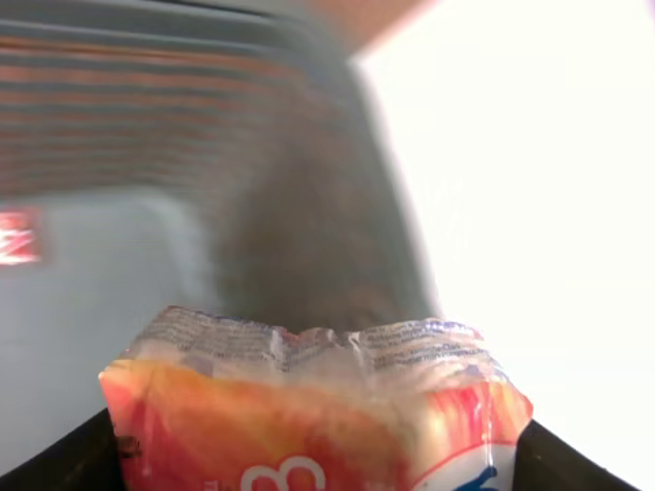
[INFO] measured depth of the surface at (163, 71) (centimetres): 26.6
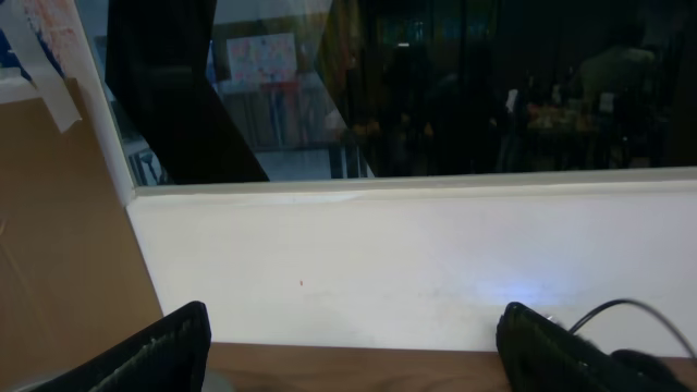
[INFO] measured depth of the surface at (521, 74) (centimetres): 57.1
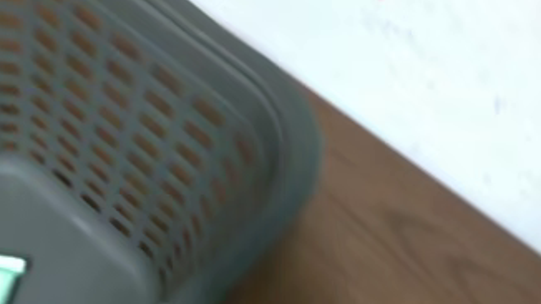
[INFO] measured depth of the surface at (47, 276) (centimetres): 44.1
